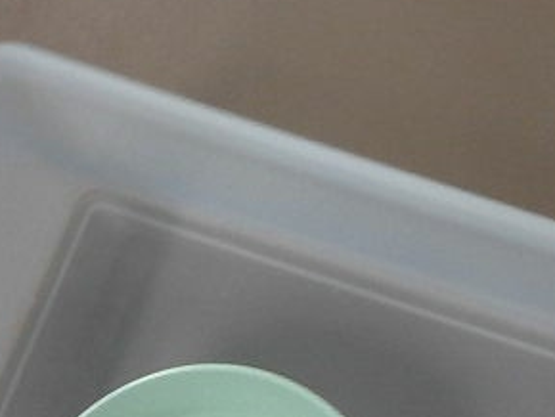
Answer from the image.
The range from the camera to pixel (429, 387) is 14 in.
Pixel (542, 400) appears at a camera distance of 14 in.
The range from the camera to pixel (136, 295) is 15 in.
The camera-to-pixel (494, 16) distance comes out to 16 in.
